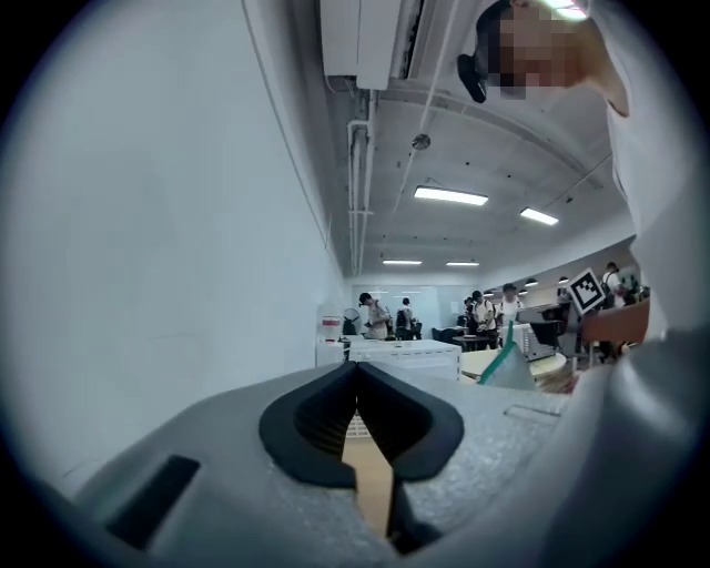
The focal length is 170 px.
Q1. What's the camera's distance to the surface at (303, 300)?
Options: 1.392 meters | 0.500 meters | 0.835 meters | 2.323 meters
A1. 1.392 meters

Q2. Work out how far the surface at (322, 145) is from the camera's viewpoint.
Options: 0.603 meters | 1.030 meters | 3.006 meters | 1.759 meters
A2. 1.759 meters

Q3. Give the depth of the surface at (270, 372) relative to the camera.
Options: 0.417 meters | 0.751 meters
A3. 0.751 meters

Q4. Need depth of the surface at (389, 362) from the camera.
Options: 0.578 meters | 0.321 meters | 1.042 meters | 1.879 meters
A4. 0.578 meters

